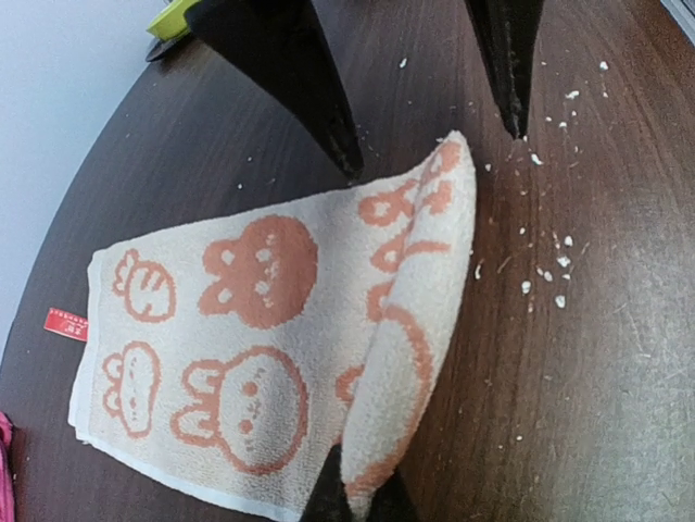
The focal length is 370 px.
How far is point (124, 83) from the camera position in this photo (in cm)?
48.8

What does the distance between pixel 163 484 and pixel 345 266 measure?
14.2cm

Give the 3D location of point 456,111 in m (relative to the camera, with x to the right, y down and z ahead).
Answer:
(0.049, -0.079, 0.164)

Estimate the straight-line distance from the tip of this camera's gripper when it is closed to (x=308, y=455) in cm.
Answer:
3.2

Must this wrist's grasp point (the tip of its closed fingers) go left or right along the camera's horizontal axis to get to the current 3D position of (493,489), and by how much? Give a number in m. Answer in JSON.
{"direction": "right", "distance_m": 0.042}

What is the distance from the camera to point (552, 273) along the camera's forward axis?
115 millimetres

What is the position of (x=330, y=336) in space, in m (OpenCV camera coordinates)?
(-0.010, 0.023, 0.132)

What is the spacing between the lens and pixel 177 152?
272mm

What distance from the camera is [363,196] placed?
152 millimetres

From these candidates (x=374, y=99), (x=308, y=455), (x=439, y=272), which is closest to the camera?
(x=439, y=272)

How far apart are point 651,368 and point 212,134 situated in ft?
0.990

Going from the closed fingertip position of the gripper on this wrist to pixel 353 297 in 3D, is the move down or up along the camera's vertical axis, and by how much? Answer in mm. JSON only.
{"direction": "up", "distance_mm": 44}

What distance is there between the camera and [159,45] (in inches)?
19.54

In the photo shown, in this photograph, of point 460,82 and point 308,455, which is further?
point 460,82

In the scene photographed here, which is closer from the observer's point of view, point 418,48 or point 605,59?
point 605,59

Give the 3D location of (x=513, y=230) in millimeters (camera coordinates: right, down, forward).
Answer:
(59, -16, 128)

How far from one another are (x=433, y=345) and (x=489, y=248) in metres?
0.060

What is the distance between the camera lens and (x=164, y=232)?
19.0cm

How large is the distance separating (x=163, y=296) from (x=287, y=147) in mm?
110

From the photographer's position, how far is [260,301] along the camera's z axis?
0.150 metres

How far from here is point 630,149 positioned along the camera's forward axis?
11.8cm

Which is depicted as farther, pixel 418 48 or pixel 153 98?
pixel 153 98

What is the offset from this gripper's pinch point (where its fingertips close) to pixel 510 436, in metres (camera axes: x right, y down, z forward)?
(0.047, -0.001, 0.007)

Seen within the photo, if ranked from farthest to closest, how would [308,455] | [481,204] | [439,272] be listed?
[481,204], [308,455], [439,272]

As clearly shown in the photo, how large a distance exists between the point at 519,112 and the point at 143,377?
0.203 meters

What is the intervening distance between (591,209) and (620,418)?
0.076 meters

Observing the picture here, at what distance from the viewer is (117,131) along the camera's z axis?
16.04 inches
